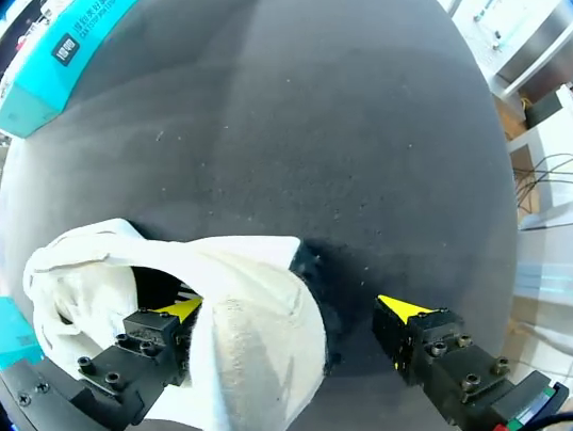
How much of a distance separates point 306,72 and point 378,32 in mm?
117

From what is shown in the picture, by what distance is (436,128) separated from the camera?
0.159 metres

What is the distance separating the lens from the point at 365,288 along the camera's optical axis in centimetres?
14.8

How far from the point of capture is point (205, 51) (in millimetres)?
188

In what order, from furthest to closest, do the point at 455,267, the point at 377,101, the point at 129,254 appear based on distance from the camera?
1. the point at 377,101
2. the point at 455,267
3. the point at 129,254

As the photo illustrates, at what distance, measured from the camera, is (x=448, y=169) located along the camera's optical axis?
15.4cm

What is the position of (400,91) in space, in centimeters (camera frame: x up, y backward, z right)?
(11.5, -16.6, 10.5)

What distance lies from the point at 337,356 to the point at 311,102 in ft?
0.660

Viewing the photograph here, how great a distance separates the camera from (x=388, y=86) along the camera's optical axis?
167 mm

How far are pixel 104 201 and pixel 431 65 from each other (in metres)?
0.375

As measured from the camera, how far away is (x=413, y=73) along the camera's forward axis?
168mm

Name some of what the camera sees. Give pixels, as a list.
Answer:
- shoe [254, 353]

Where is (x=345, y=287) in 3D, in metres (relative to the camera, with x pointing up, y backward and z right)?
(-0.051, -0.149, 0.041)

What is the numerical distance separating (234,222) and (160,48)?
0.259 m

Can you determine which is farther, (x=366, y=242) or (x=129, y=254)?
(x=366, y=242)

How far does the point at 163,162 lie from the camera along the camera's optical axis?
17.2 cm

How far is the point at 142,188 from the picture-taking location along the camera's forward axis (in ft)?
0.561

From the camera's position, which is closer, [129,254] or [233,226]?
[129,254]
